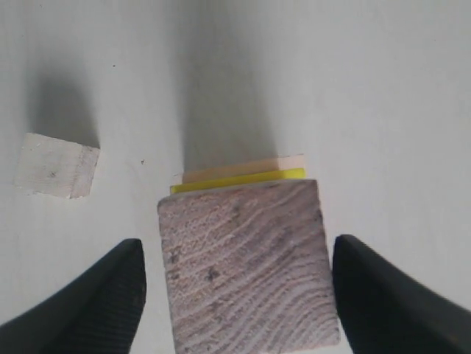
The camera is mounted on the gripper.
**Question:** Would a 21 cm advance of the TCP along its approach vector fall short of the small wooden cube at (x=56, y=167)?
**Answer:** No.

**Question:** Checking alignment with the small wooden cube at (x=56, y=167): does the arm go left or right?
**Answer:** Aligning the TCP with the small wooden cube at (x=56, y=167) requires a shift to the left.

